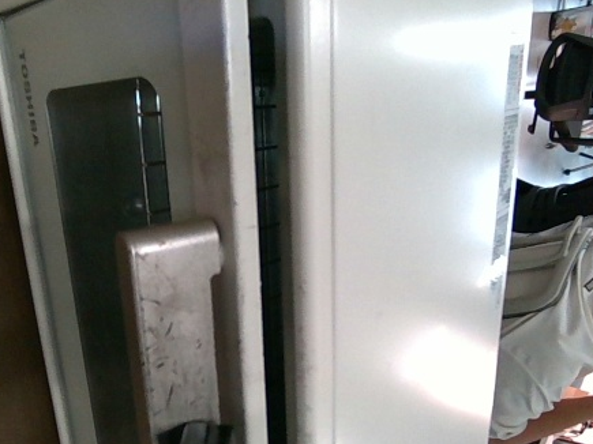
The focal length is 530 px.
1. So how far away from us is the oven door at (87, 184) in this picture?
Looks like 210 millimetres.
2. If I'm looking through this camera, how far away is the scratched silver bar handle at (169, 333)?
138 millimetres.
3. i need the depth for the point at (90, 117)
Somewhere near 199 millimetres.
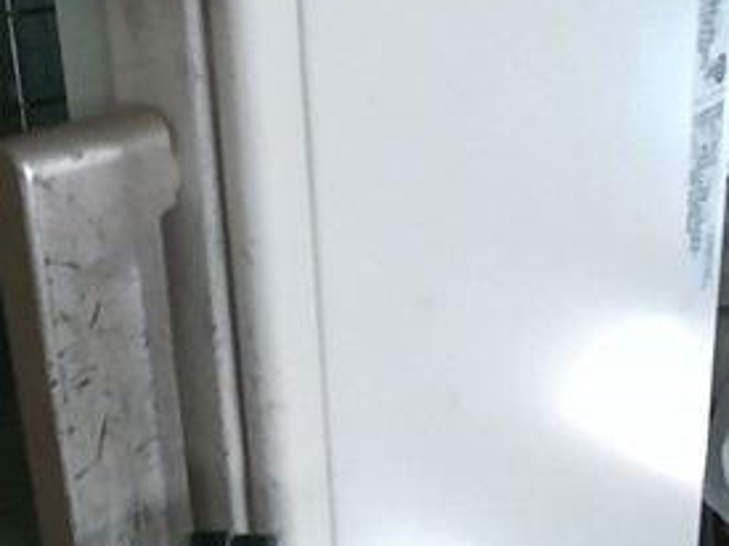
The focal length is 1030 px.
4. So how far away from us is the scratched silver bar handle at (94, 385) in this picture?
Looks like 154 millimetres.
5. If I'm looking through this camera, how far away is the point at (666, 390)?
306 millimetres.
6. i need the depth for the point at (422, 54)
Somewhere near 178 millimetres.
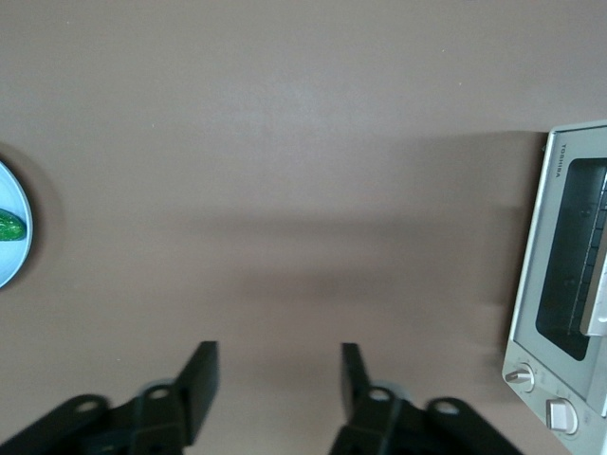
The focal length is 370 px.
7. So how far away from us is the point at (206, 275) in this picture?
Looks like 532 millimetres.
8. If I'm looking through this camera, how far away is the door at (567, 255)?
455 millimetres.
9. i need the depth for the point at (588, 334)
Somewhere near 352 millimetres.
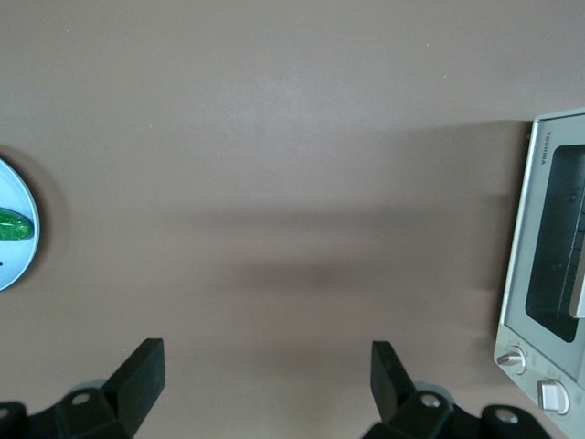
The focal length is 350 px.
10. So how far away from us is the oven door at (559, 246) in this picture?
Looks like 446 millimetres.
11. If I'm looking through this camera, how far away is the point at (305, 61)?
487 millimetres.
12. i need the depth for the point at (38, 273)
Somewhere near 534 millimetres.
